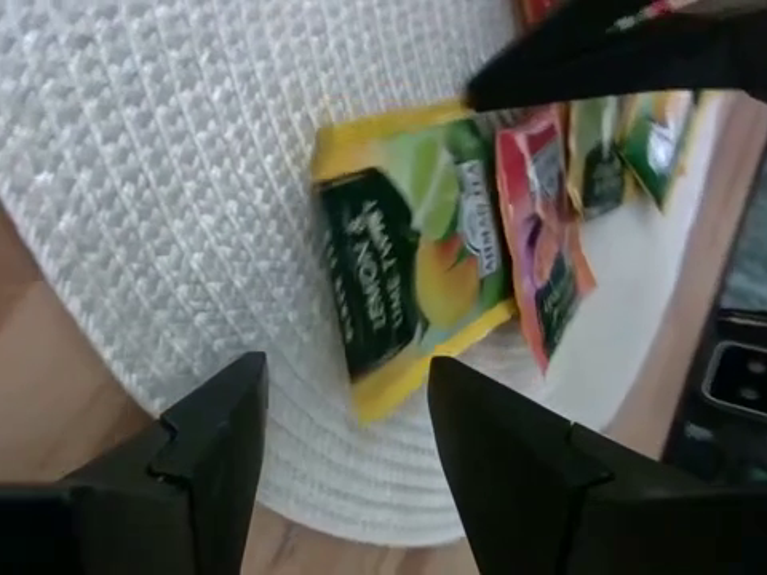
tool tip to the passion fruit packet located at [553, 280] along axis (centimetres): 6
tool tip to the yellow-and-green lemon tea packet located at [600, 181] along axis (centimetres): 10
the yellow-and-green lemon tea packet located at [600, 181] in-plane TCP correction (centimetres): right 10 / up 3
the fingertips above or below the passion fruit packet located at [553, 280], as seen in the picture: below
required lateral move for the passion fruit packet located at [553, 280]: right
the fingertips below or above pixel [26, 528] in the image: above
